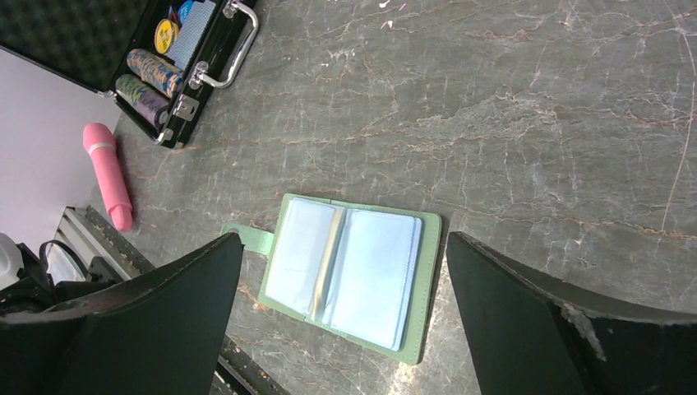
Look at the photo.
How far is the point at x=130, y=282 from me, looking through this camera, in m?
I'd estimate 0.092 m.

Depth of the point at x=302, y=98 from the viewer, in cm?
About 36.2 cm from the camera.

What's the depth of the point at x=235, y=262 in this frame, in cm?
The camera is 14.1 cm from the point at x=235, y=262.

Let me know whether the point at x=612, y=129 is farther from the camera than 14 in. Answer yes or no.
No.

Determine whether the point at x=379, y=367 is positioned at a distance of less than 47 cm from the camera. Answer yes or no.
Yes.

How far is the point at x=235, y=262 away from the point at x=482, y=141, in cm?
Roughly 18.7 cm.

